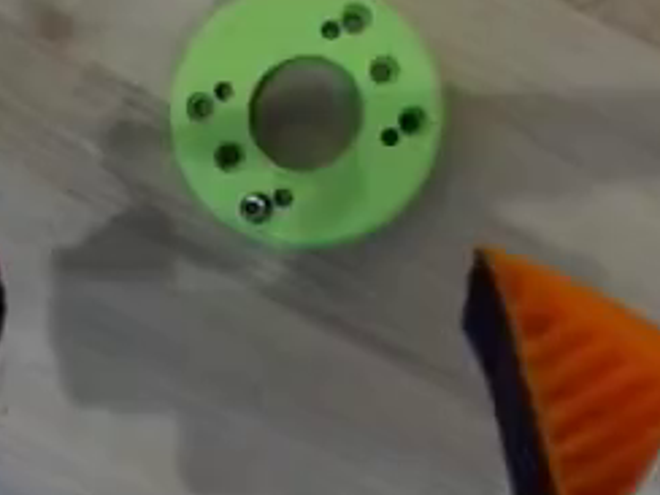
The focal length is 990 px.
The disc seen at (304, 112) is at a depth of 34.1 cm.
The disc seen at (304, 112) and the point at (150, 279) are 8.0 cm apart.
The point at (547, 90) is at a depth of 35.5 cm.
